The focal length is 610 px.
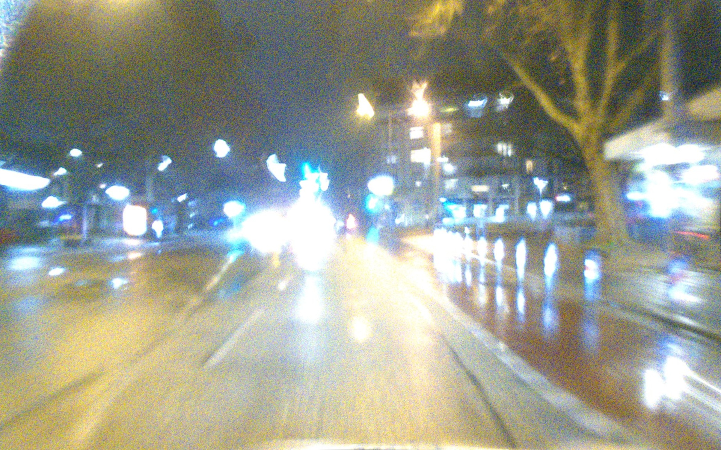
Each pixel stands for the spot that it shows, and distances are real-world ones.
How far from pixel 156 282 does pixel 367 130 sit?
45411mm

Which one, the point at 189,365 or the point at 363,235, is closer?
the point at 189,365

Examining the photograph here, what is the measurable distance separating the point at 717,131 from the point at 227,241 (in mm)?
56881

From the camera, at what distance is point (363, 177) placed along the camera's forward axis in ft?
190

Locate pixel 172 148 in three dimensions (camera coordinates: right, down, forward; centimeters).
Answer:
(-1495, -534, 4680)

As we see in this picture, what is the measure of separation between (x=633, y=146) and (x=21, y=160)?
91.5 feet

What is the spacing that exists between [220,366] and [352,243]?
171 feet

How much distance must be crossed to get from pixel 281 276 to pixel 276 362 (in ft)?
24.1

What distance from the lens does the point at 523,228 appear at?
48.8 ft

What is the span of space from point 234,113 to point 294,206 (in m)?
8.67

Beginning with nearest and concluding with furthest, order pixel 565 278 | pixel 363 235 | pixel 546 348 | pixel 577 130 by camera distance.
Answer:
pixel 546 348, pixel 565 278, pixel 577 130, pixel 363 235

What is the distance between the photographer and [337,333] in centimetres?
736

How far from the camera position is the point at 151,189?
178ft

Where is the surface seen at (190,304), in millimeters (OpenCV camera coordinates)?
(-2722, 1226, 9391)

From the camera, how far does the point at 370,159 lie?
57.7m

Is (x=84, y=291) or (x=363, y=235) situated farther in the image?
(x=363, y=235)

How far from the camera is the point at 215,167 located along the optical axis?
65.6 meters

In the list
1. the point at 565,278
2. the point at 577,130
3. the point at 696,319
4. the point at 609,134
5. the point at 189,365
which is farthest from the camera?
the point at 577,130

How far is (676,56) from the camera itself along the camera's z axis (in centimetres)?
1222

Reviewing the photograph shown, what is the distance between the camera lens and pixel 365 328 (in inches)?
305

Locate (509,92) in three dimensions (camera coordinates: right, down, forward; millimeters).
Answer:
(6973, -6015, 29685)

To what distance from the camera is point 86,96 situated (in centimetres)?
3584

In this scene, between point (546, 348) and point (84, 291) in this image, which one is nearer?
point (546, 348)
